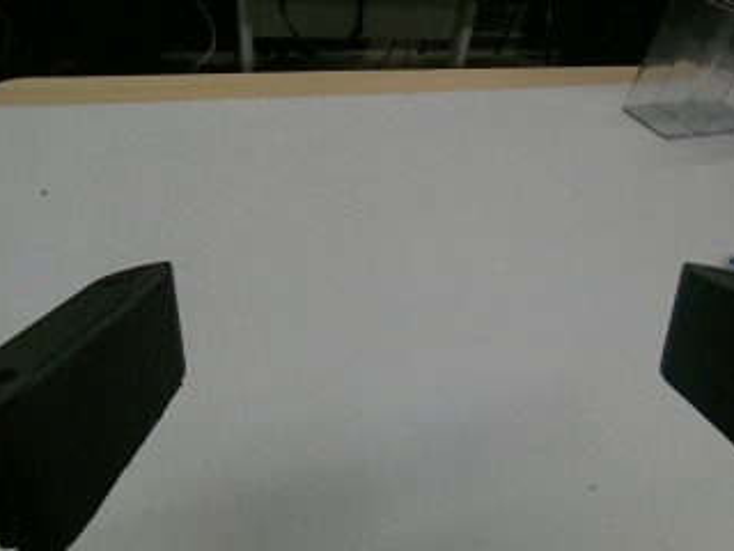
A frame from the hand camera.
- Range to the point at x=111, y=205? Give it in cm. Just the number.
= 27.4
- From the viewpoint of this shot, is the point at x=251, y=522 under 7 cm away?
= no
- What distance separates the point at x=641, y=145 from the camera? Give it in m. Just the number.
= 0.400
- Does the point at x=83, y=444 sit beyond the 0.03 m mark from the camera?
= yes
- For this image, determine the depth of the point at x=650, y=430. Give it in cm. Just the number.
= 20.2
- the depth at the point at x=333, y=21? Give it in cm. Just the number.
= 151.2
